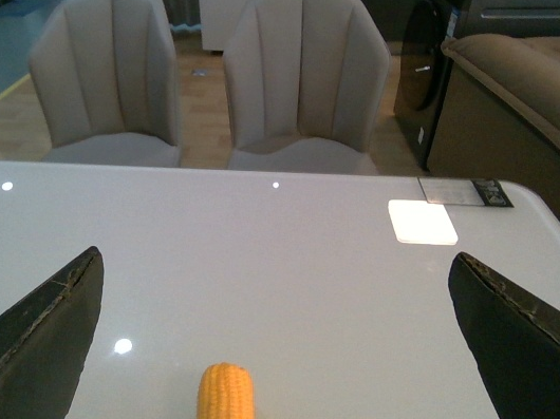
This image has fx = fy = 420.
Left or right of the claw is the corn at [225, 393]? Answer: left
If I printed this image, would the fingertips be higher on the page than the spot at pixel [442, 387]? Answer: yes
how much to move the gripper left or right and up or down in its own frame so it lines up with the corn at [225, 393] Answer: left by 2.2 centimeters, down by 27.4 centimeters
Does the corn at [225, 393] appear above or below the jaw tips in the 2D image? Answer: below
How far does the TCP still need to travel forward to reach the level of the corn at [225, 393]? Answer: about 13.8 centimeters
